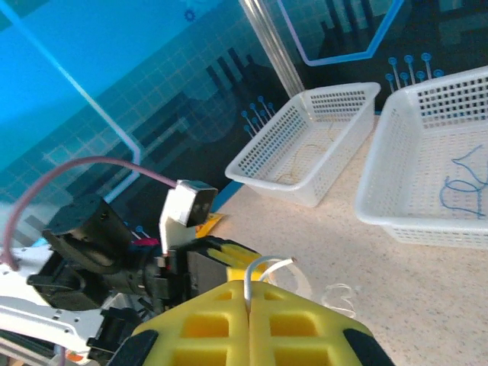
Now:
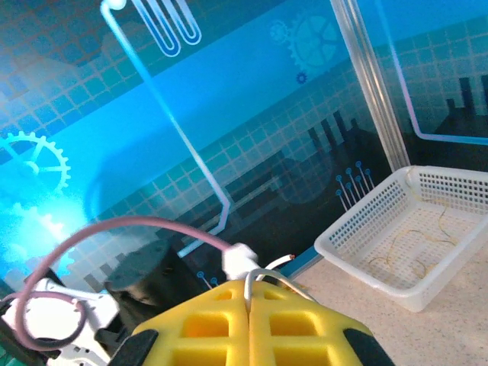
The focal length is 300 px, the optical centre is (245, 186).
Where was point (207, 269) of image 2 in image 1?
[131, 218]
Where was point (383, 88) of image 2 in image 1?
[269, 21]
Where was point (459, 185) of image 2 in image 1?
[340, 99]
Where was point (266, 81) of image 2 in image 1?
[153, 20]
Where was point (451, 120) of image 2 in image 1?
[328, 42]
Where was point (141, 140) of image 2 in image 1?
[26, 91]
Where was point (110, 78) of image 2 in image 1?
out of view
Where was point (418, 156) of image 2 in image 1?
[310, 84]
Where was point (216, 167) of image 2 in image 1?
[117, 113]
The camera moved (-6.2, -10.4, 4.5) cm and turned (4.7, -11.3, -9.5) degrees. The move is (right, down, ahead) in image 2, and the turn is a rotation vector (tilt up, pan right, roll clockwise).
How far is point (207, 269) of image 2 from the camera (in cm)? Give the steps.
In image 1: (131, 218)
Lens distortion: small
Corrected for the turn = (131, 218) rotated by (-4.7, 11.3, 9.5) degrees = (188, 227)
Shift in y = 227 − 269 = -42 px
Pixels from centre = 227 − 186 = 41 px
Depth = (focal length × move down − pixels from centre × move ahead) ÷ shift = (300 × (-10.4) − 41 × 4.5) ÷ (-42) = (-3120 − 184.5) ÷ (-42) = -3304.5 ÷ (-42) = 78.7 cm
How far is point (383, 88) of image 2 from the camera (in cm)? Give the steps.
In image 1: (269, 21)
Lens distortion: small
Corrected for the turn = (269, 21) rotated by (-4.7, 11.3, 9.5) degrees = (353, 56)
Shift in y = 56 − 88 = -32 px
Pixels from centre = 56 − 186 = -130 px
Depth = (focal length × move down − pixels from centre × move ahead) ÷ shift = (300 × (-10.4) − (-130) × 4.5) ÷ (-32) = (-3120 − (-585)) ÷ (-32) = -2535 ÷ (-32) = 79.2 cm
